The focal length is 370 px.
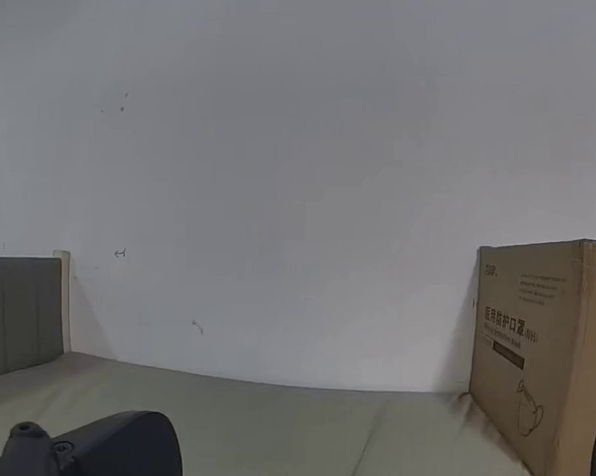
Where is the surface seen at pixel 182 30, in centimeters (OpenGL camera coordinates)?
(-50.7, 82.4, -133.0)

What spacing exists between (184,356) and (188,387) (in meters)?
0.179

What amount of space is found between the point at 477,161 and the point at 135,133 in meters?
1.254

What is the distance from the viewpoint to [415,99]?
1.176 m

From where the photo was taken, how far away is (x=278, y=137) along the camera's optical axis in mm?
1236

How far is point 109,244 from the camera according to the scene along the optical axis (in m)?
1.307

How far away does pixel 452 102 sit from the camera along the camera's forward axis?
1.155 metres

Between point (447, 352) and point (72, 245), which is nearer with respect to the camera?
point (447, 352)

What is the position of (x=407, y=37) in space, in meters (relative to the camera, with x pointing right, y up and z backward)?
(0.370, 0.749, -1.195)

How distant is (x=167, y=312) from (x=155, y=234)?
0.272m

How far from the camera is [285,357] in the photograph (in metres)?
1.187

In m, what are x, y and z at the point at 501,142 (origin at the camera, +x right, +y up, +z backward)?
(0.695, 0.344, -1.120)

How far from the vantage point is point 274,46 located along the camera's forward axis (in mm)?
1265

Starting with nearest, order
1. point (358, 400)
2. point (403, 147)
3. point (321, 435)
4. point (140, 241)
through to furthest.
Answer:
1. point (321, 435)
2. point (358, 400)
3. point (403, 147)
4. point (140, 241)

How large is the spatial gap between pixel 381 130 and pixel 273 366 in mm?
870

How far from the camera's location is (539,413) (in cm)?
59.0

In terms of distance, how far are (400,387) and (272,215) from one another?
0.709m

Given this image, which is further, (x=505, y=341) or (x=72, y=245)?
(x=72, y=245)

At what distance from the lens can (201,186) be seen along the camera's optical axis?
4.150 ft

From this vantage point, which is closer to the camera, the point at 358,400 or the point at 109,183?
the point at 358,400

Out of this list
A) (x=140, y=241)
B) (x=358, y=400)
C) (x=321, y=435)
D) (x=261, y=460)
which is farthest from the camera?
(x=140, y=241)

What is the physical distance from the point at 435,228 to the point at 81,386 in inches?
48.17

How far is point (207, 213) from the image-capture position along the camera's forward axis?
4.118 ft
